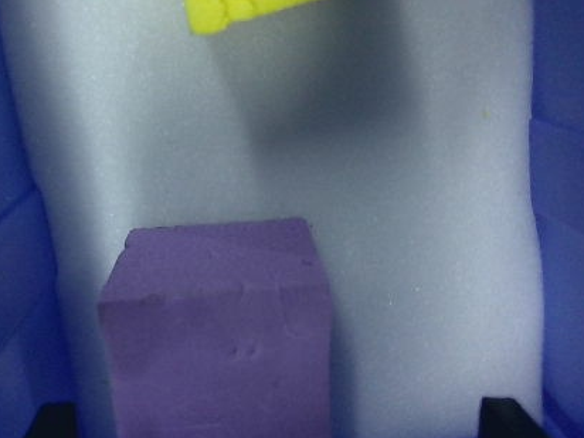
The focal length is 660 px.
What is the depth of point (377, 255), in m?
0.227
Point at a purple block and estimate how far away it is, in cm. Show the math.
Location: (216, 311)
Edges: (109, 363), (329, 347)
Size in pixels = √((329 − 109)² + (363 − 347)²) = 221 px
Actual size ≈ 5.9 cm
Distance from the camera = focal length × actual size ÷ size in pixels = 660 × 5.9 ÷ 221 = 17.6 cm
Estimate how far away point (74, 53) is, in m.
0.209
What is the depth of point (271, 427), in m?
0.180
